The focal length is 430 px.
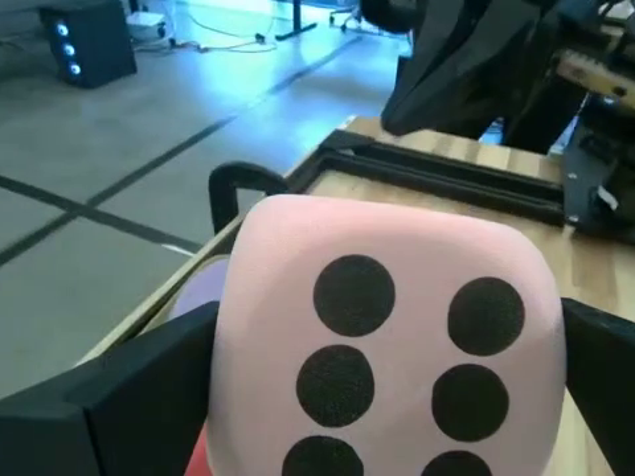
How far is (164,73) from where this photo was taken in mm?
3434

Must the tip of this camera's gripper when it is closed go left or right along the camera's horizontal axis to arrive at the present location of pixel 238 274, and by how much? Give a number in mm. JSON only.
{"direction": "left", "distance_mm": 36}

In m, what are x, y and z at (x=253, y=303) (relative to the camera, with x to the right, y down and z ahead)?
(-0.013, 0.013, 0.089)

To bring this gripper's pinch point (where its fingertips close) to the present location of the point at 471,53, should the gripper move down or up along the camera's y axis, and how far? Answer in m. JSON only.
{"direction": "up", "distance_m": 0.105}

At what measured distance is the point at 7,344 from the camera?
4.649ft

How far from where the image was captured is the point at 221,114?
285.6 cm

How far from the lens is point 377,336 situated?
0.286 ft

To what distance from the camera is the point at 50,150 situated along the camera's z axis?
2441 mm

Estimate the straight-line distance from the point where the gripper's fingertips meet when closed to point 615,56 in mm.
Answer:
170

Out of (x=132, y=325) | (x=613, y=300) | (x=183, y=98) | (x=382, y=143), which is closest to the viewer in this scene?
(x=132, y=325)

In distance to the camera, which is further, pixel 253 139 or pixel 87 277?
pixel 253 139

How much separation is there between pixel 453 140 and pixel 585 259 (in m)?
0.282

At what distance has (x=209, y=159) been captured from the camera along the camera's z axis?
239.2cm

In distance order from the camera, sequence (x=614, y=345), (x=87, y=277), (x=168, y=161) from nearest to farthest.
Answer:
(x=614, y=345) < (x=87, y=277) < (x=168, y=161)

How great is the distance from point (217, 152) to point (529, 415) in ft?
8.154

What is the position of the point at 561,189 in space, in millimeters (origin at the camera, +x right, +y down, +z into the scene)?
(306, -61, 512)

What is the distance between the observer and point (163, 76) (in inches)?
133.10

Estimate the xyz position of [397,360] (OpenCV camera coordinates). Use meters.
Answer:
(0.017, 0.025, 0.087)

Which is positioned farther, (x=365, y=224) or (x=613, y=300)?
(x=613, y=300)

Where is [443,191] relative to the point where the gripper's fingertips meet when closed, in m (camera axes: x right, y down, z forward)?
(0.139, -0.079, 0.419)

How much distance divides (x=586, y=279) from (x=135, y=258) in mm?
1655

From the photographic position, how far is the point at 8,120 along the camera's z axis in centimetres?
271.1

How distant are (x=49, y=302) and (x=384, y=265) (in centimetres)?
175.8

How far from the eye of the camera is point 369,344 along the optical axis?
8.7cm

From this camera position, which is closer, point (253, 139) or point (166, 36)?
point (253, 139)

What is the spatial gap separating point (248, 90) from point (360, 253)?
10.871 ft

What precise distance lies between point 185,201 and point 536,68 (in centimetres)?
200.2
